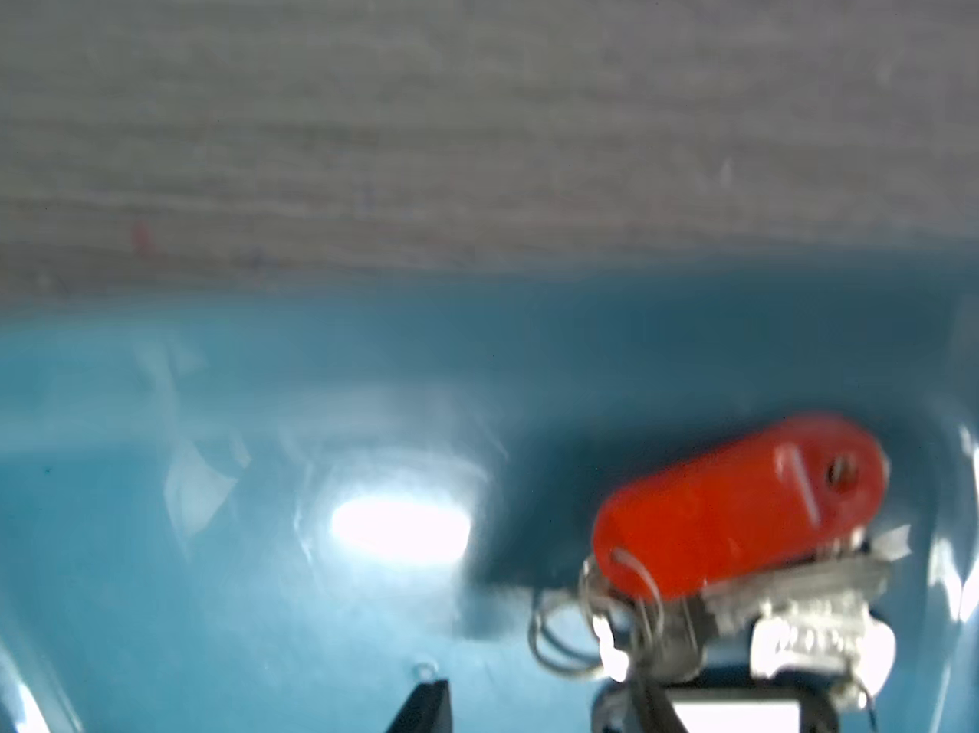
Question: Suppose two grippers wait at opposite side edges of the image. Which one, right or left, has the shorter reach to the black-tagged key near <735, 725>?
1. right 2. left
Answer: 1

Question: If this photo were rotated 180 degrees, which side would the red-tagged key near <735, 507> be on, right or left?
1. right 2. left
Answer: 2

